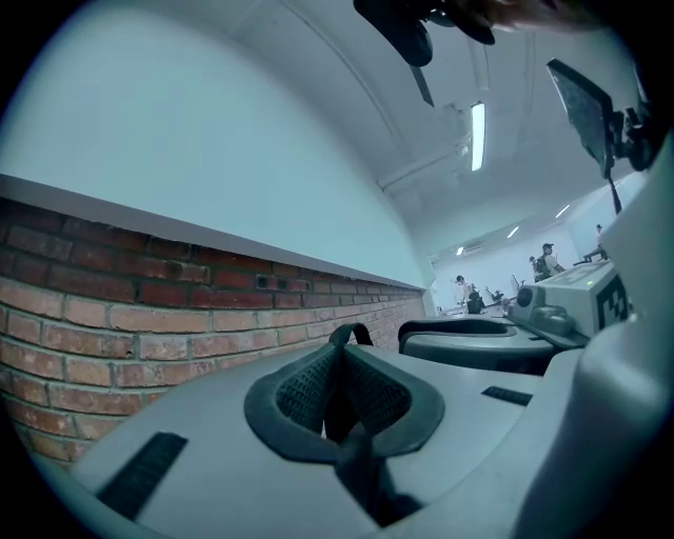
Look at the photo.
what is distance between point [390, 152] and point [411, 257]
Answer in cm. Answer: ~150.6 cm
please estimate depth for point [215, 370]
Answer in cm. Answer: ~27.8 cm
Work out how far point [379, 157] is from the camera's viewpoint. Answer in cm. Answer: ~187.7 cm
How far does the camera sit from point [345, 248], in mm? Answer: ~667 mm
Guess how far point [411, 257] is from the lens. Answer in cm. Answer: ~223.4 cm
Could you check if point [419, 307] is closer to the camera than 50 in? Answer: No
